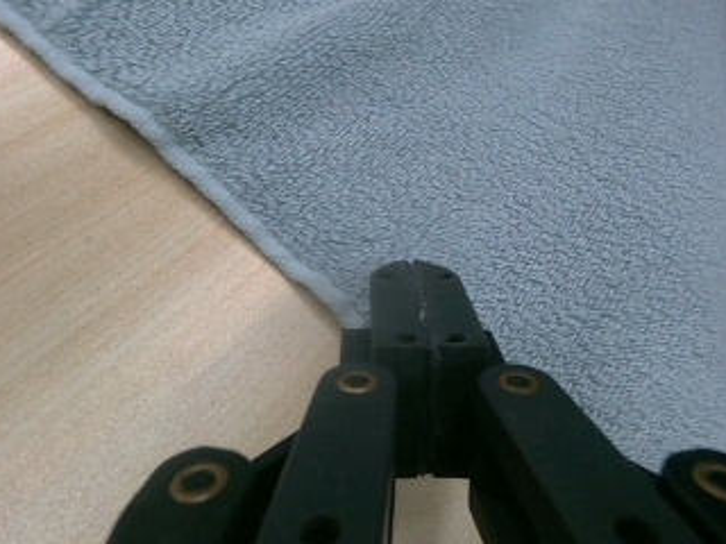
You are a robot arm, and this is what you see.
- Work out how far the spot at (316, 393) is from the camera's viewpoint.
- 6.8cm
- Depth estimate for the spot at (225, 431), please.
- 11.9cm
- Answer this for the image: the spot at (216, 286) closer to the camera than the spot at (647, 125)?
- yes
